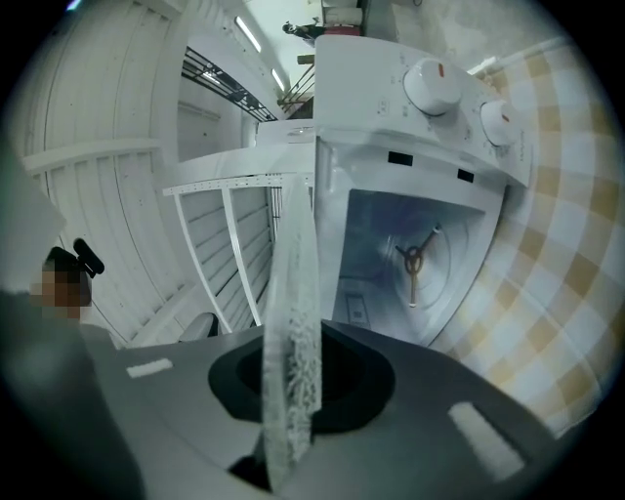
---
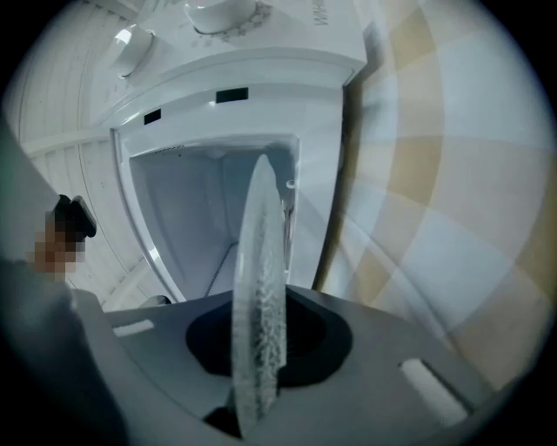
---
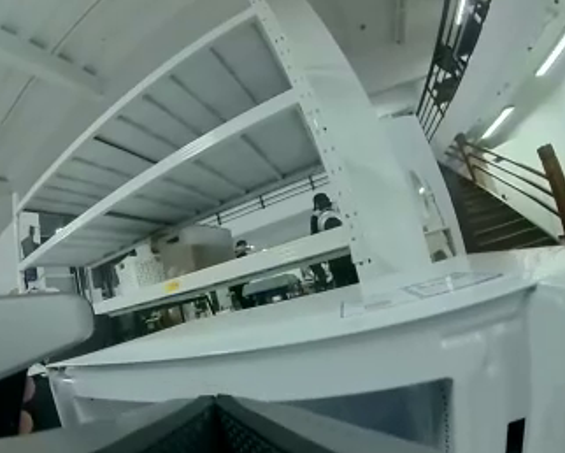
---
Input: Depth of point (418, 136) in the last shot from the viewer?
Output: The camera is separated from point (418, 136) in the last shot by 2.98 m.
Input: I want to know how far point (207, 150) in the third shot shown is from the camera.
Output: Measured from the camera, point (207, 150) in the third shot shown is 0.83 m away.
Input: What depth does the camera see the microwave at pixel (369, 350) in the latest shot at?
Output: The microwave at pixel (369, 350) in the latest shot lies at roughly 0.11 m from the camera.
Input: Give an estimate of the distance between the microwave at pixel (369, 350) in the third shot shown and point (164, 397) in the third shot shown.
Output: Taking depth into account, the microwave at pixel (369, 350) in the third shot shown and point (164, 397) in the third shot shown are 0.13 m apart.
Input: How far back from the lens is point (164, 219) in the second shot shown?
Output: From where the picture was taken, point (164, 219) in the second shot shown is about 0.15 m away.
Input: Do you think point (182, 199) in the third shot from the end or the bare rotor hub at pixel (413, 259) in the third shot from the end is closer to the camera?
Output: Between point (182, 199) in the third shot from the end and the bare rotor hub at pixel (413, 259) in the third shot from the end, the lens is nearest to the bare rotor hub at pixel (413, 259) in the third shot from the end.
